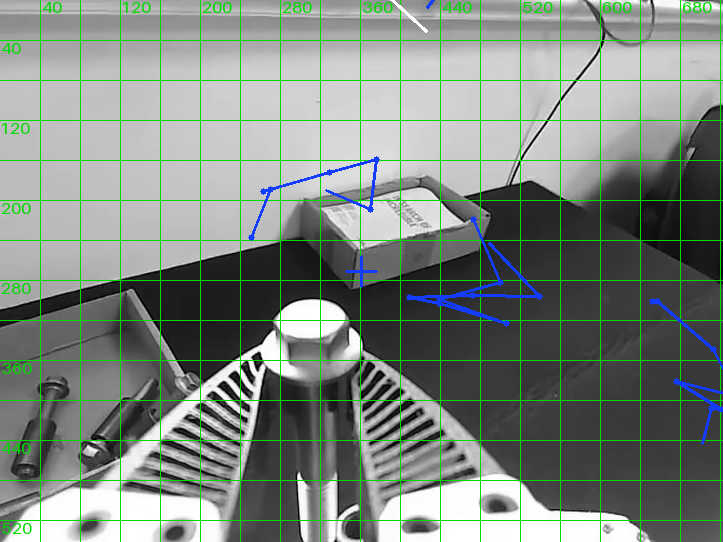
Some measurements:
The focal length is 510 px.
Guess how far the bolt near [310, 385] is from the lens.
10.4 centimetres.
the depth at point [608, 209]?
101.8 centimetres.
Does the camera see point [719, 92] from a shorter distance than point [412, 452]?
No.
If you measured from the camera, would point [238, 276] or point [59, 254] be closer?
Point [59, 254].
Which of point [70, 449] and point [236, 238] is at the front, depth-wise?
Point [70, 449].
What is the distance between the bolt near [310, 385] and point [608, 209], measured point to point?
105.3 centimetres.
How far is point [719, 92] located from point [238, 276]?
105.8 centimetres.
